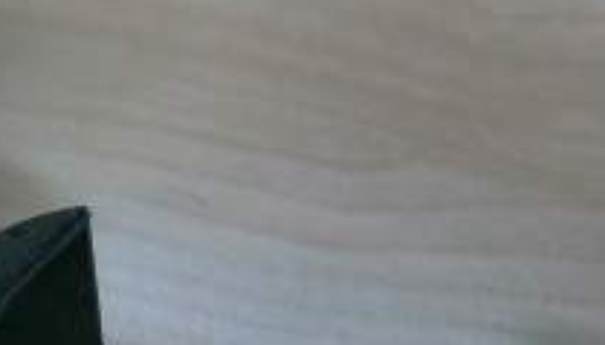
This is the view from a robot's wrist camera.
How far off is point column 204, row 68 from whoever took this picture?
The depth is 6.1 inches.
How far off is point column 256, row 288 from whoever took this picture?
The depth is 5.0 inches.
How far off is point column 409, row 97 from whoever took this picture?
The depth is 5.7 inches.
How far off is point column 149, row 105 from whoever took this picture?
The depth is 5.9 inches.
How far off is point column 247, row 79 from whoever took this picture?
The depth is 6.0 inches.
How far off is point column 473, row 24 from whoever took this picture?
The depth is 6.1 inches.
